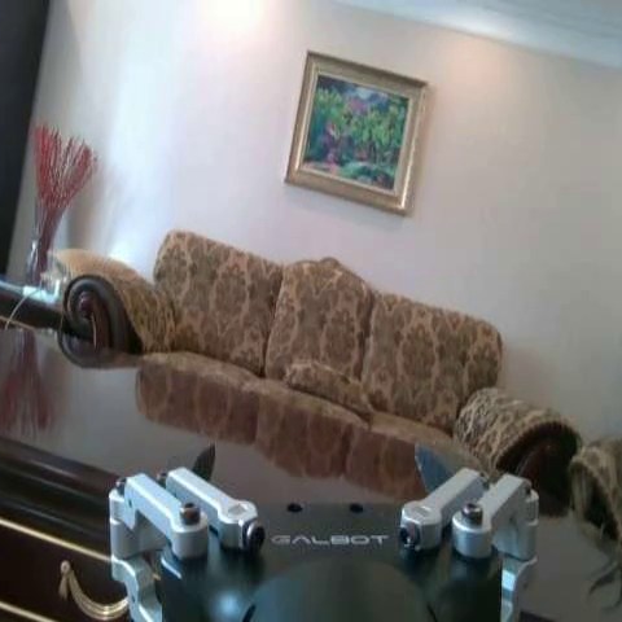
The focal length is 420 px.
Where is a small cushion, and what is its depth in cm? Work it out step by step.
Pixel: (309, 376)
Opposite edges: (289, 367), (369, 403)
Apparent size = √((369 - 289)² + (403 - 367)²) = 88 px
True size ≈ 39.8 cm
Distance from the camera = focal length × true size / apparent size = 420 × 39.8 / 88 = 190.0 cm
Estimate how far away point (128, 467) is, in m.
0.648
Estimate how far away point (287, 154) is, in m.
2.772
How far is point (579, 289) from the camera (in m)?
2.653
